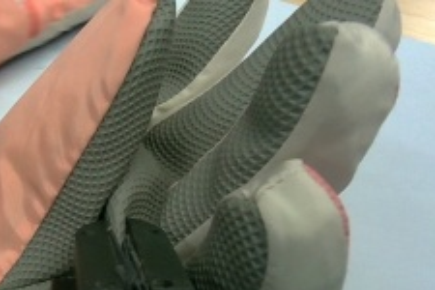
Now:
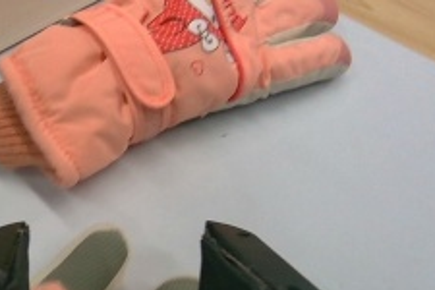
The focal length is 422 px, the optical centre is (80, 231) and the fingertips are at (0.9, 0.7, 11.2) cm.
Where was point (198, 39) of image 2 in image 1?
out of view
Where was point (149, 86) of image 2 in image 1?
out of view
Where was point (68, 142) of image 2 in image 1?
out of view
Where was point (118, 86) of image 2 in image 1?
out of view
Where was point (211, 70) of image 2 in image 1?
[4, 12]
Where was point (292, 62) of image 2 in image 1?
out of view
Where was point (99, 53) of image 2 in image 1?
out of view
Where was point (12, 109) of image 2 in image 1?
out of view
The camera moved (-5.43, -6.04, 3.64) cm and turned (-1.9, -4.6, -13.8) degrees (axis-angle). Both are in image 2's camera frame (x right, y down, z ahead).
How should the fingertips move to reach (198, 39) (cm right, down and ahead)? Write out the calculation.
Match in image 1: out of view, so can't triangulate
Depth by eye ≈ 19.6 cm
Right of the camera = (x - centre x) × depth / focal length = (198 - 80) × 19.6 / 422 = 5.5 cm
Down from the camera = (y - centre y) × depth / focal length = (39 - 231) × 19.6 / 422 = -8.9 cm
Offset = (right, down, depth) - fingertips = (5.5, -8.9, 19.6) - (0.9, 0.7, 11.2) = (4.6, -9.6, 8.4) cm
Between the fingers? no
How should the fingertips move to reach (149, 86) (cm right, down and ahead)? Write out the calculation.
Match in image 1: out of view, so can't triangulate
Depth by eye ≈ 19.1 cm
Right of the camera = (x - centre x) × depth / focal length = (149 - 80) × 19.1 / 422 = 3.1 cm
Down from the camera = (y - centre y) × depth / focal length = (86 - 231) × 19.1 / 422 = -6.6 cm
Offset = (right, down, depth) - fingertips = (3.1, -6.6, 19.1) - (0.9, 0.7, 11.2) = (2.2, -7.3, 7.9) cm
Between the fingers? no
